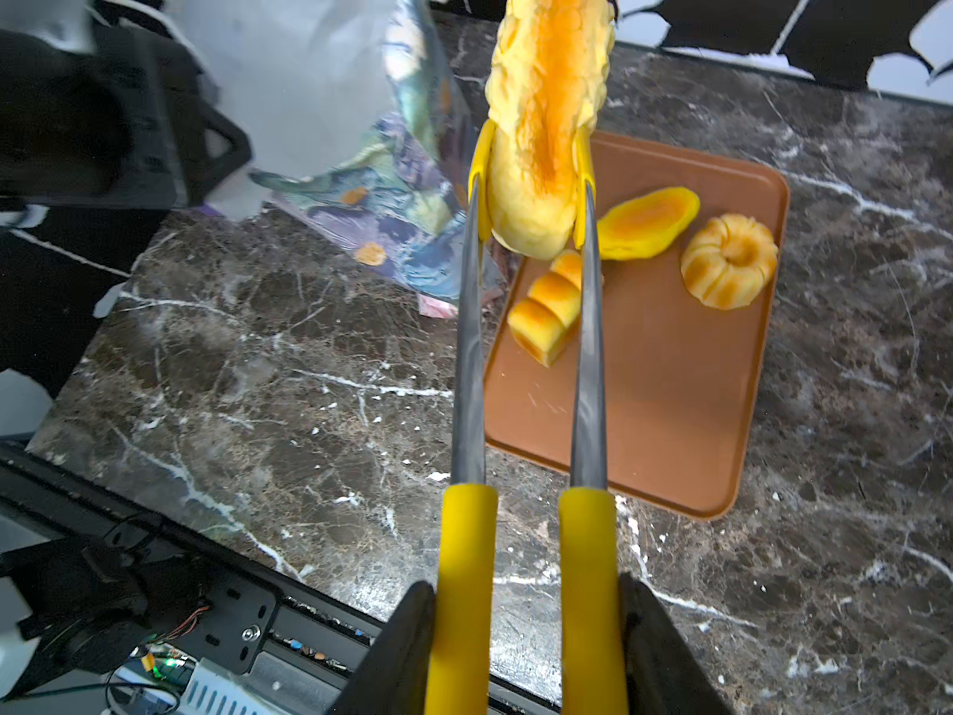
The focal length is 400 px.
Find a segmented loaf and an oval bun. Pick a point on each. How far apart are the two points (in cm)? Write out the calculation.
Segmented loaf: pixel (548, 305), depth ≈ 36.9 cm
Oval bun: pixel (646, 222), depth ≈ 41.9 cm
Offset across the image ≈ 13.8 cm
Depth offset = 41.9 - 36.9 = 5.0 cm
Total distance = sqrt(offset across the image^2 + depth offset^2) = sqrt(13.8^2 + 5.0^2) = 14.7 cm
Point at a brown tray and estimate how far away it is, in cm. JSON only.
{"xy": [669, 403], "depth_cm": 41.1}
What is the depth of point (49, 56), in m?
0.160
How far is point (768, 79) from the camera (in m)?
0.507
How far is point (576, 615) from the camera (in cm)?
7.3
